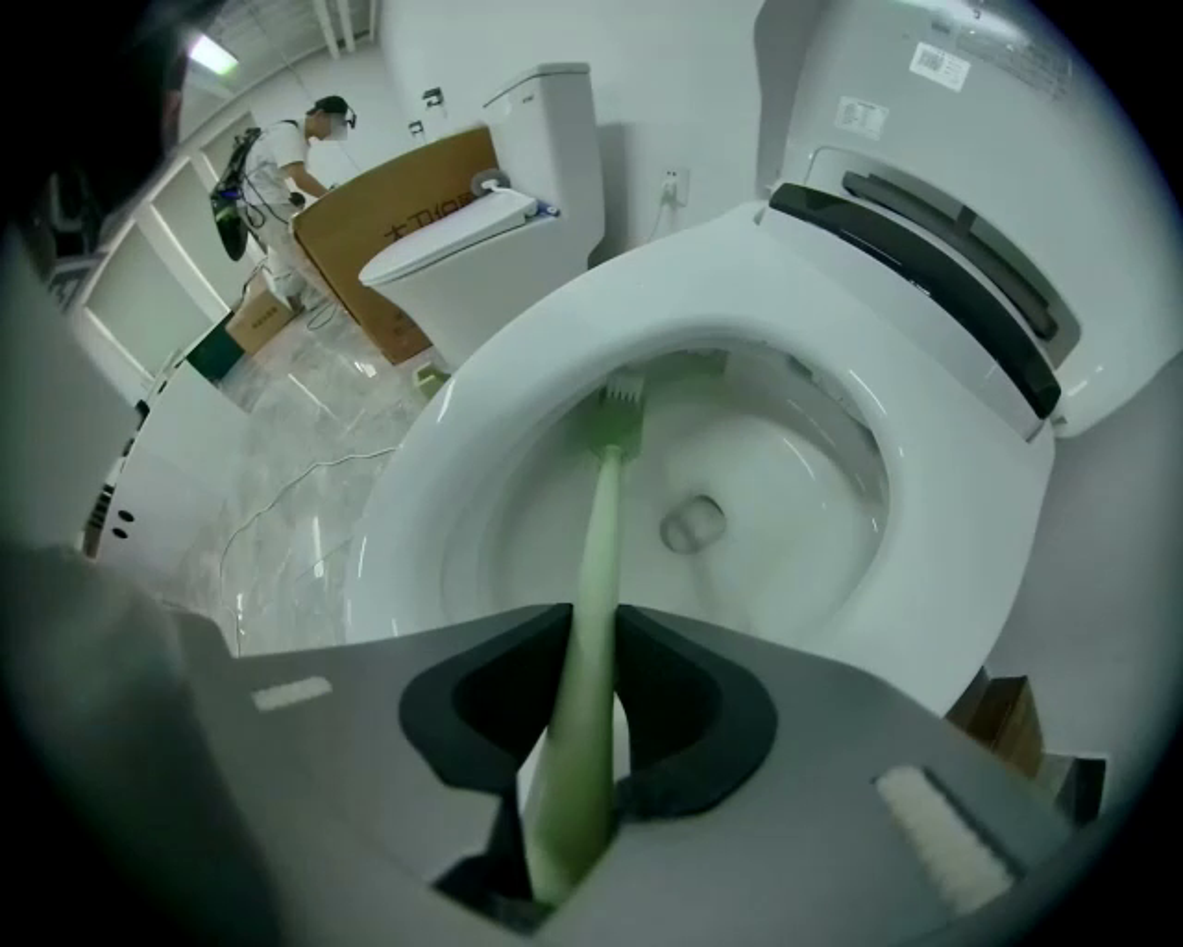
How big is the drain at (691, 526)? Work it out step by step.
Real size ≈ 7.5 cm
Endpoints: (676, 504), (707, 547)
Apparent size = √((707 − 676)² + (547 − 504)²) = 53 px
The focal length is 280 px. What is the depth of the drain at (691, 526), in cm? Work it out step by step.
Depth = focal length × real size ÷ apparent size = 280 × 7.5 ÷ 53 = 39.6 cm
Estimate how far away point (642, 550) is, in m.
0.348
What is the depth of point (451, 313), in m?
0.537
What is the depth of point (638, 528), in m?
0.353
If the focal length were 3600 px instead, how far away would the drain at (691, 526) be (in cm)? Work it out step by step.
Depth = focal length × real size ÷ apparent size = 3600 × 7.5 ÷ 53 = 509.4 cm
